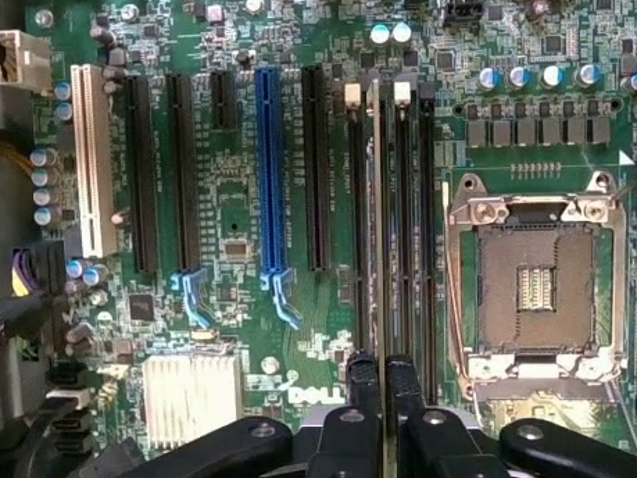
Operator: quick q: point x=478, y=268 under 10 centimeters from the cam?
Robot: no
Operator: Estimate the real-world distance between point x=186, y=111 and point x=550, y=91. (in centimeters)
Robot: 15.9 centimeters
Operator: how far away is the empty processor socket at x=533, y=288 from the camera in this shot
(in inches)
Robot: 9.4 inches
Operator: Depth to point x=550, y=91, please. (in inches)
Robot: 9.0 inches
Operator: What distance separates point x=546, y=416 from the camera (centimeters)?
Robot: 24.7 centimeters
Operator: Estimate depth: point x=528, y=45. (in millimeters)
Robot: 227 millimeters
